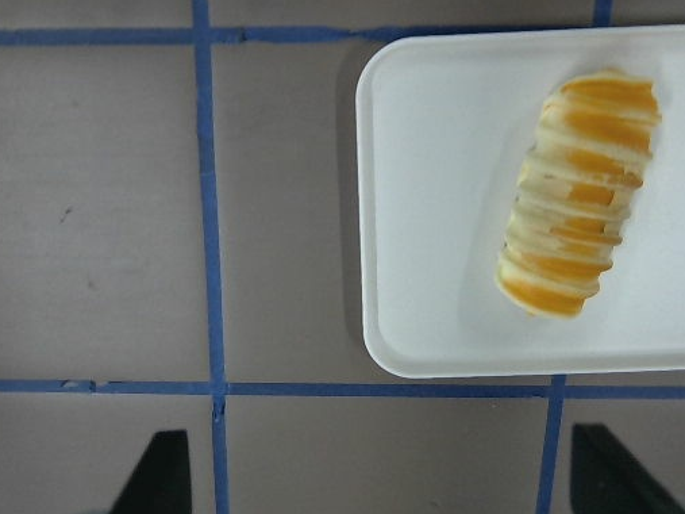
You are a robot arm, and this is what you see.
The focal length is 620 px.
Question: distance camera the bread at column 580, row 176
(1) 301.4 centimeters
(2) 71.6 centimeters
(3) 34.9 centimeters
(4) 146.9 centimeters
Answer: 3

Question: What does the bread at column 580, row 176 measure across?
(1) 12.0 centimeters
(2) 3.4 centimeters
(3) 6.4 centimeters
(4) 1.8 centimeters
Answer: 3

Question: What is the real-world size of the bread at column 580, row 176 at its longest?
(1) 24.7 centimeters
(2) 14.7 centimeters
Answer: 2

